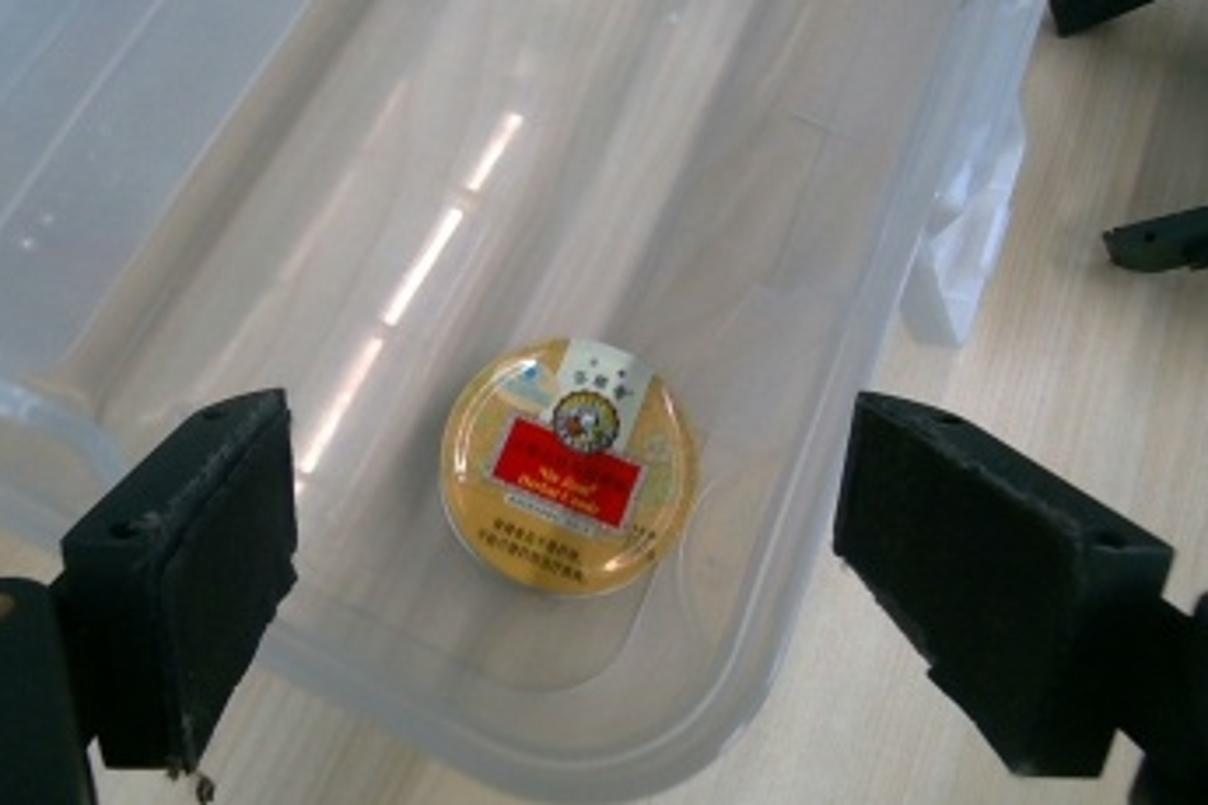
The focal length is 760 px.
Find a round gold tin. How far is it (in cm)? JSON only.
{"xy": [565, 460], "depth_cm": 20.5}
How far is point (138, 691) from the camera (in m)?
0.07
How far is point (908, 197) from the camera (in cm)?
15.3
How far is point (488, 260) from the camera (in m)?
0.25
